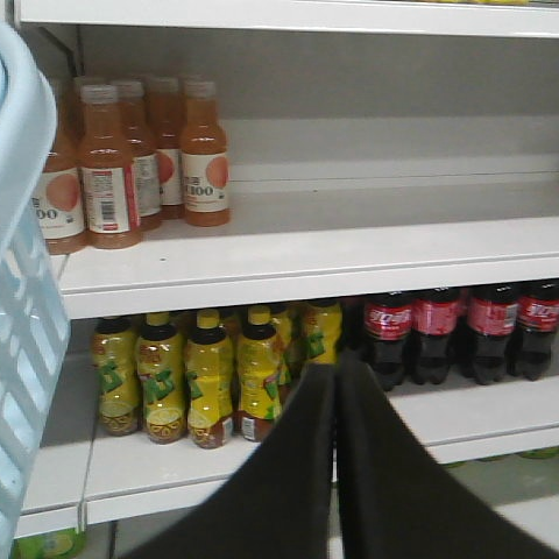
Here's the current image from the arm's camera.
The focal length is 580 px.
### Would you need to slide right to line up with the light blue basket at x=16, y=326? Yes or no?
no

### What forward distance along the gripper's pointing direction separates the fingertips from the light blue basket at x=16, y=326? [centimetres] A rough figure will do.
approx. 8 centimetres

